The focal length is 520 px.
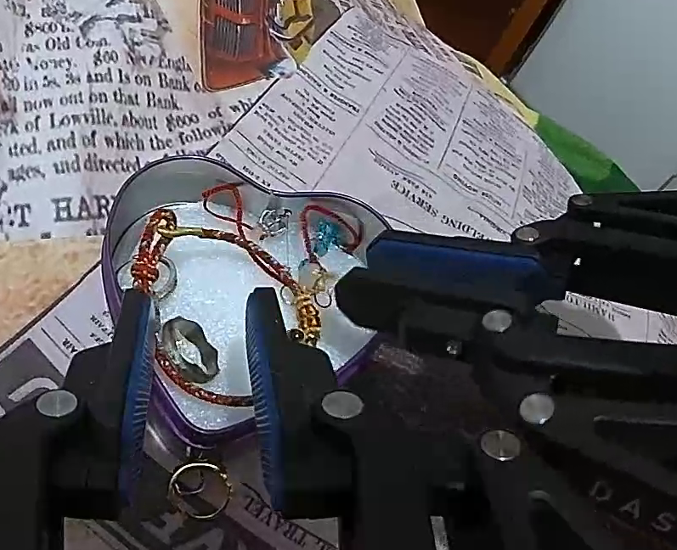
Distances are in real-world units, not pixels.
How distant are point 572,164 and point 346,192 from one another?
17.6 centimetres

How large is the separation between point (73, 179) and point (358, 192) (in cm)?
12.3

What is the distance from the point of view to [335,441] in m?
0.082

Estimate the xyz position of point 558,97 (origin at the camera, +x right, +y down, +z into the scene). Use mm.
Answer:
(565, -398, 1163)

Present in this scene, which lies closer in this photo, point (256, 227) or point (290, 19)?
point (256, 227)

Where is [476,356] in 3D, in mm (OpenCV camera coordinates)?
(31, 19, 114)

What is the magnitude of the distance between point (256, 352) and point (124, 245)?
0.247 feet

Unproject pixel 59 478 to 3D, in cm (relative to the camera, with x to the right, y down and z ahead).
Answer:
(-3.8, 3.2, 6.5)

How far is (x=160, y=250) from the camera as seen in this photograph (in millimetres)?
160

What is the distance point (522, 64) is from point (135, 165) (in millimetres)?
1235

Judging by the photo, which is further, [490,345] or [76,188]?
[76,188]

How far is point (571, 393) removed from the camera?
99mm

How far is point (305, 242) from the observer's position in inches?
7.34

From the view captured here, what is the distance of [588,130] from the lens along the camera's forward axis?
1.139 m

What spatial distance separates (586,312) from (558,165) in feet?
0.368

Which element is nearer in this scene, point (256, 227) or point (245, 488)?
point (245, 488)

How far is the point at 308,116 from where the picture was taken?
24.7cm

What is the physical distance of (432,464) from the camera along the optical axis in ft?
0.265

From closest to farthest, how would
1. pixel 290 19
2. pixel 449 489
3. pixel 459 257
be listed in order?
pixel 449 489, pixel 459 257, pixel 290 19

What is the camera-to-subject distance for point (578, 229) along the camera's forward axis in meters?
0.146

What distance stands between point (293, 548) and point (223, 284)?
0.294 feet

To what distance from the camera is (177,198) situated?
0.171 metres

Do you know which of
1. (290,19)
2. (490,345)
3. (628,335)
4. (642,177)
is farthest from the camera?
(642,177)
